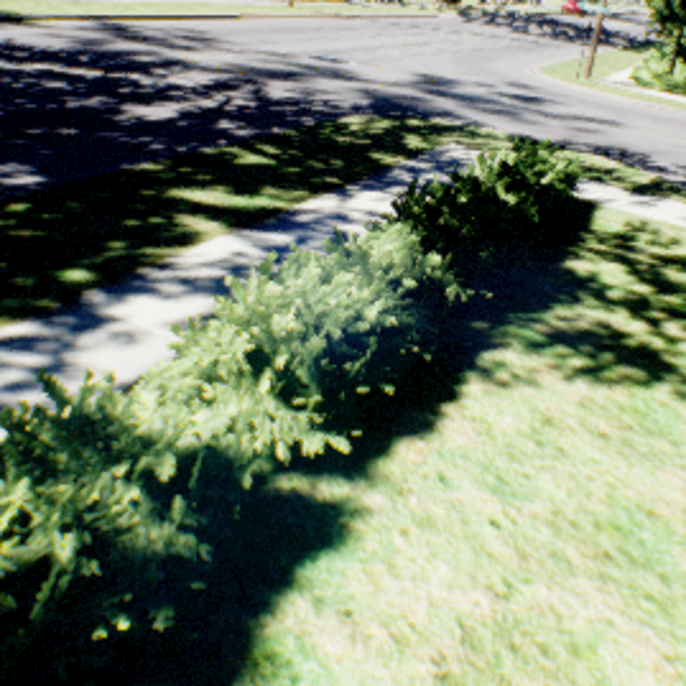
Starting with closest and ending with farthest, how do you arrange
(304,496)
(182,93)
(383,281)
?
(304,496), (383,281), (182,93)

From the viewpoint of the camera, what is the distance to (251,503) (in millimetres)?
4608

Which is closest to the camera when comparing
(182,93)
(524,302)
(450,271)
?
(450,271)

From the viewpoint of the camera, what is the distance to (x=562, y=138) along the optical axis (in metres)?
15.3

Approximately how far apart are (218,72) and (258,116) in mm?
3377

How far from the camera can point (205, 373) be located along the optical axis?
203 inches

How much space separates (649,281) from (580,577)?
16.6ft

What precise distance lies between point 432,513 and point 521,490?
657 mm

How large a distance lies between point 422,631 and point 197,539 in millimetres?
1157

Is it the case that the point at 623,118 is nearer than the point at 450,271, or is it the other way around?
the point at 450,271

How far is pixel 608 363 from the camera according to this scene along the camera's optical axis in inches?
273

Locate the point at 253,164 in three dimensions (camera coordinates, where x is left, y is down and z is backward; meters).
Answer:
(1.13, -2.28, -10.29)

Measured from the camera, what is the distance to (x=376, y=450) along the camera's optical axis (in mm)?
5440

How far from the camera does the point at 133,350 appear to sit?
5.93m

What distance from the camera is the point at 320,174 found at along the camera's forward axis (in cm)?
1032

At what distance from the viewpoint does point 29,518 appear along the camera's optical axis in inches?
146

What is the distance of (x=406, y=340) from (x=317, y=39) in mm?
19253

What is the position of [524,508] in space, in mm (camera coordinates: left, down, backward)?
(-1100, 955, -5107)

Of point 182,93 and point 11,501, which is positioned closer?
point 11,501

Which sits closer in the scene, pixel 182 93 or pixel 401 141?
pixel 401 141

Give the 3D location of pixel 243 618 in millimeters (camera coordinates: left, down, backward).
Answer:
(432, 1216, -4170)

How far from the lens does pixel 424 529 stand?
485cm

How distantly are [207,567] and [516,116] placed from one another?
47.7ft
